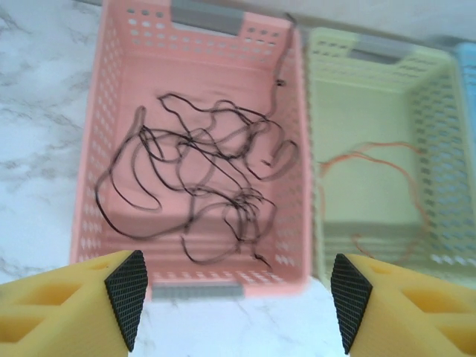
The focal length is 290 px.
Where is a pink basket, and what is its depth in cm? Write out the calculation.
Location: (100, 148)
Opposite edges: (85, 136), (308, 156)
Span in the image = √((308 − 85)² + (156 − 136)²) = 224 px
True span ≈ 21.3 cm
Distance = focal length × true span / span in the image = 290 × 21.3 / 224 = 27.6 cm
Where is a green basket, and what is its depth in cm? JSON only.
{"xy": [387, 62], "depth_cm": 38.7}
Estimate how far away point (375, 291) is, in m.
0.07
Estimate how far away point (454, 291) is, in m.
0.07
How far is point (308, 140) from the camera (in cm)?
30.9
